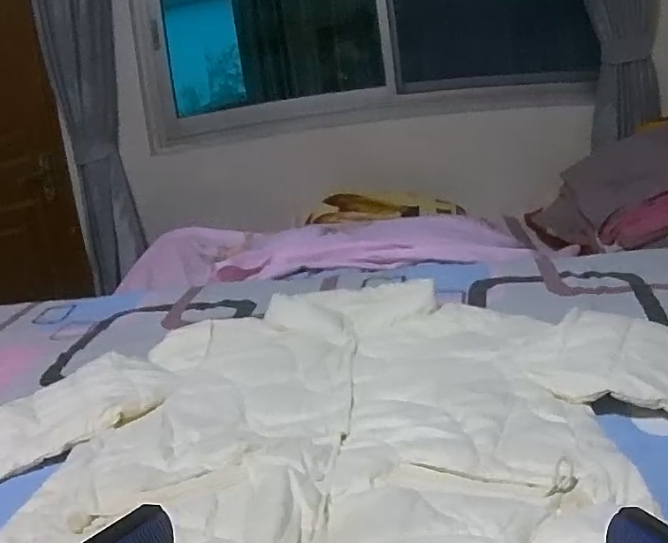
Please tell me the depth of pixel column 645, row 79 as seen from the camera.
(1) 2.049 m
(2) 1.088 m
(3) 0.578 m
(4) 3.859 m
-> 1
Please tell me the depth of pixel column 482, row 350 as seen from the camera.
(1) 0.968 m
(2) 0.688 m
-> 2
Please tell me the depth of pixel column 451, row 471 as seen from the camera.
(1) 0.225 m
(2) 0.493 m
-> 2
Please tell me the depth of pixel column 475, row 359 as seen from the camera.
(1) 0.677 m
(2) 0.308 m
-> 1
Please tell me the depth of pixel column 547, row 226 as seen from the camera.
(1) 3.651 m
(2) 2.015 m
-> 2
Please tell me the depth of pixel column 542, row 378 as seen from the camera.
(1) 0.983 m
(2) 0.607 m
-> 2
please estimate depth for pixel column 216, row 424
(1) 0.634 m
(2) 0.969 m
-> 1
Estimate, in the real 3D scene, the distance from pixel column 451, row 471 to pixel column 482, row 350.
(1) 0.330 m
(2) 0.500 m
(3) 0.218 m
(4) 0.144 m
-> 3
